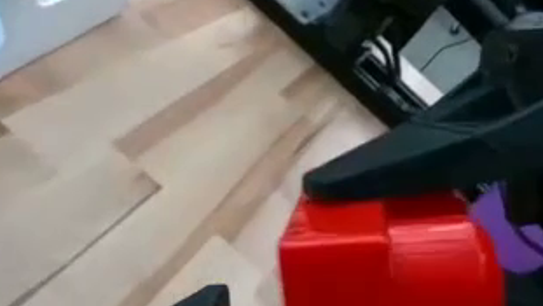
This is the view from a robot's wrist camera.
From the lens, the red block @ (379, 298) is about 94 mm away.
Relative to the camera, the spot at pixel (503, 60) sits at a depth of 150 mm.
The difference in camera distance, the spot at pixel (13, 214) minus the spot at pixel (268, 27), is -281 mm.
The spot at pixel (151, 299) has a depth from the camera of 313 mm.
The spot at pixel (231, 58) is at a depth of 514 mm.
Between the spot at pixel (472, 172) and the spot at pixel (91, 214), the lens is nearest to the spot at pixel (472, 172).
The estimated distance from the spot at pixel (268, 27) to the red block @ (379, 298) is 517 mm.
